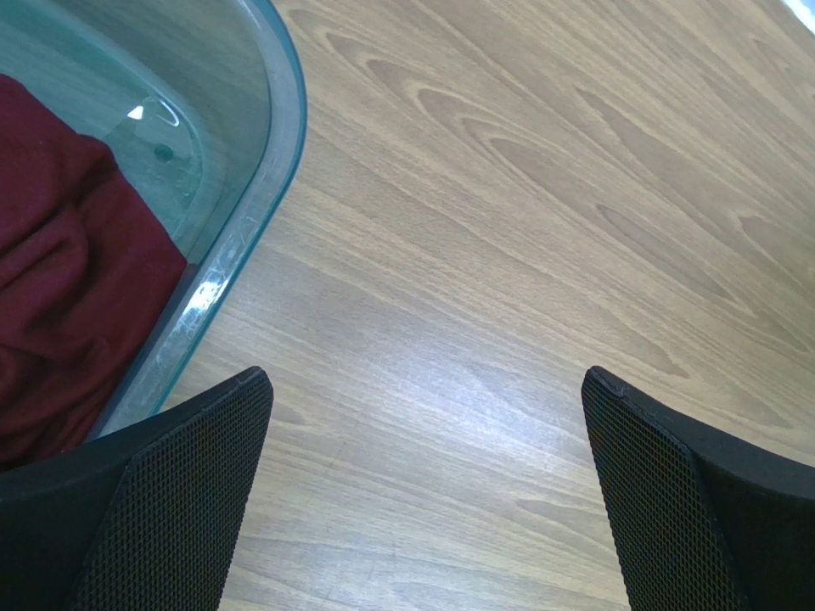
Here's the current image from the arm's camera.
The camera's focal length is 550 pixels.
**Hey, is the translucent bluish tub seen at (271, 153) within 33 centimeters of your fingertips right now?**
yes

**Straight-line distance, gripper fingertips to the dark maroon t-shirt seen at (3, 281)?**
approximately 16.7 centimeters

